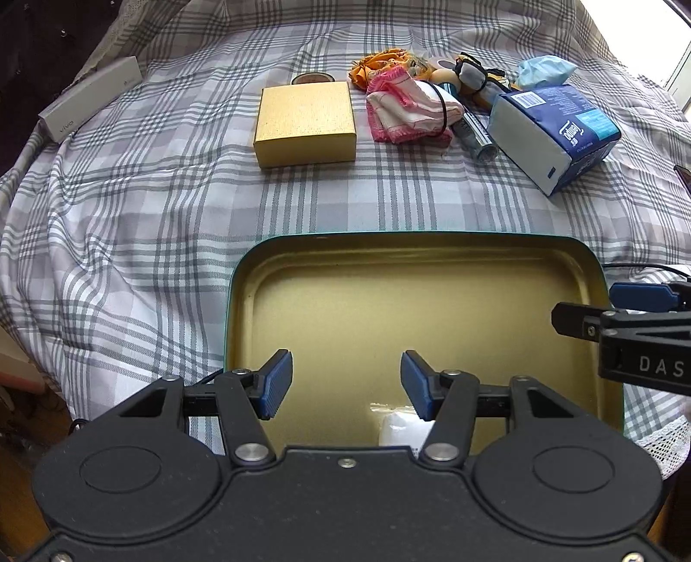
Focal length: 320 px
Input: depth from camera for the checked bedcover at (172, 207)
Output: about 258 millimeters
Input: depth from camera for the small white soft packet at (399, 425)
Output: about 200 millimeters
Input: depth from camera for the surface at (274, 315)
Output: about 232 millimeters
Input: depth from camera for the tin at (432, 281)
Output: about 246 millimeters
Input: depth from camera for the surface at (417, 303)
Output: about 239 millimeters
